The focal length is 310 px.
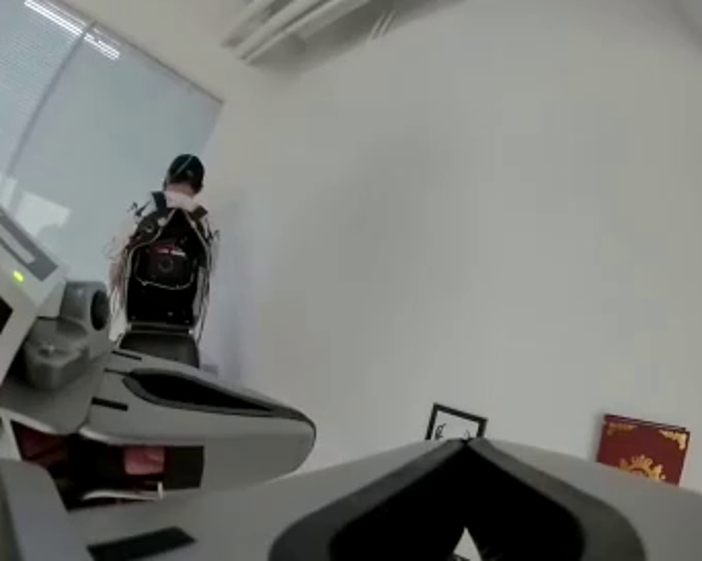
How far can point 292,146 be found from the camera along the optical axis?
5.851 feet

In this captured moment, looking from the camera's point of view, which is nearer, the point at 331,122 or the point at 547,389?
the point at 547,389

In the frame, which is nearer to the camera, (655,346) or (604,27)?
(655,346)

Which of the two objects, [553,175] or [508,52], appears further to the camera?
[508,52]

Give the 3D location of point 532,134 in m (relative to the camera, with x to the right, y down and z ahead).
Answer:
(0.508, -0.452, 0.766)

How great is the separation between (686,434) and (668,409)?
6.4 cm

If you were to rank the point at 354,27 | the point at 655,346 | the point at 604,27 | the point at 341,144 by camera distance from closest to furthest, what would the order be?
the point at 655,346 < the point at 604,27 < the point at 341,144 < the point at 354,27

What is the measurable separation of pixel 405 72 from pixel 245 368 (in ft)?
5.067

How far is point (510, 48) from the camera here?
36.26 inches

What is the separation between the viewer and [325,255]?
1.265 m

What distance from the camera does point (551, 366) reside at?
0.577 metres

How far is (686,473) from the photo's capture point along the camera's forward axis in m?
0.297

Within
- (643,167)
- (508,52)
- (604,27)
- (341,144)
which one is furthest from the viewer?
(341,144)

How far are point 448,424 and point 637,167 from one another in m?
0.833

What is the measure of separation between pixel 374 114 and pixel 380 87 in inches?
7.18

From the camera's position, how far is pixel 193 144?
2214mm

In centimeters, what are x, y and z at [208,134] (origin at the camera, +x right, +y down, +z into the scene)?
(-108.9, -103.3, 225.3)

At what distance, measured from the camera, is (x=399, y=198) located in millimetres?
1068

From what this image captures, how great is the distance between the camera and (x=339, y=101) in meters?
1.600

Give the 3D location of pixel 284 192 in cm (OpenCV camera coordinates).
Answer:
(-35.8, -45.3, 167.5)

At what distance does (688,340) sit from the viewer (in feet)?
1.199

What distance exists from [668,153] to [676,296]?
0.387m

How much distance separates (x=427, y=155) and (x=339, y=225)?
435mm
